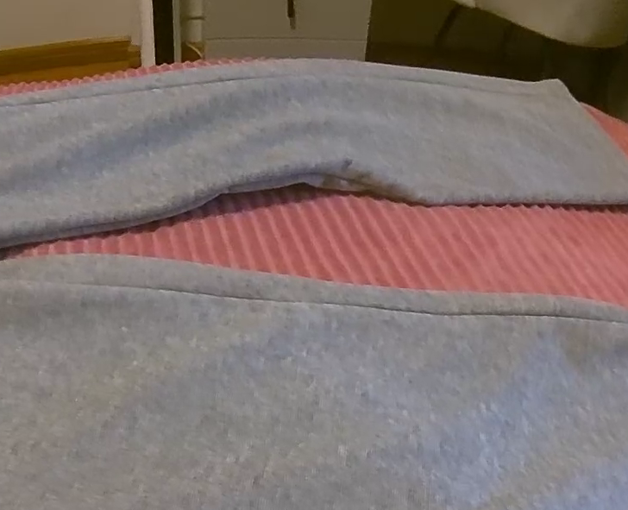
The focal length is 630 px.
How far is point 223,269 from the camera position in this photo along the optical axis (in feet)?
1.367

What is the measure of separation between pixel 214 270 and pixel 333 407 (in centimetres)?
12.2

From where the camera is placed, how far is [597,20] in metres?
1.359

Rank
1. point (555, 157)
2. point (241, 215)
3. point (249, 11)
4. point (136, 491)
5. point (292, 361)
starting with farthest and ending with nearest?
1. point (249, 11)
2. point (555, 157)
3. point (241, 215)
4. point (292, 361)
5. point (136, 491)

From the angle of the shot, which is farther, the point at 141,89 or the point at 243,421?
the point at 141,89

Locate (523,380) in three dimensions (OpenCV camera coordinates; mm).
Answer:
(132, 75, 387)

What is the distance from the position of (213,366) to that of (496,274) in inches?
8.96

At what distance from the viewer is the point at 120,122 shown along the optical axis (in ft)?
1.849

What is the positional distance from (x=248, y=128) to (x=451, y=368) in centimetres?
30.3

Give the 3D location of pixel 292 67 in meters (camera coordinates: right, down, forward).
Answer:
(-0.022, -0.204, 0.680)

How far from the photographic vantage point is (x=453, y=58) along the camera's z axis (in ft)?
5.858

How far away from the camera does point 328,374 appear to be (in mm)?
374

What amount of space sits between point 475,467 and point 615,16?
4.599 feet

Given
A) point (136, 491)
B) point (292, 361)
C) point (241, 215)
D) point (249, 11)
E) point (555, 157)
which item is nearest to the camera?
point (136, 491)

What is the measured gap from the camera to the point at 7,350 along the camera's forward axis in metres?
0.369

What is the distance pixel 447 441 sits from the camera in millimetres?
345

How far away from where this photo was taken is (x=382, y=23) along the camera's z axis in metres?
1.688

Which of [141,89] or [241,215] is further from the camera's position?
[141,89]

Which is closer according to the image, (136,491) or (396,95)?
(136,491)

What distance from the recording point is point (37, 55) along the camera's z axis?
6.205 ft

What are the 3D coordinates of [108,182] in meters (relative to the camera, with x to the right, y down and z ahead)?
(-0.167, -0.063, 0.510)

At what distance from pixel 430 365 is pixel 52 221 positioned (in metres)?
0.289

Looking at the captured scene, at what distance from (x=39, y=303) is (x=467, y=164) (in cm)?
38.6
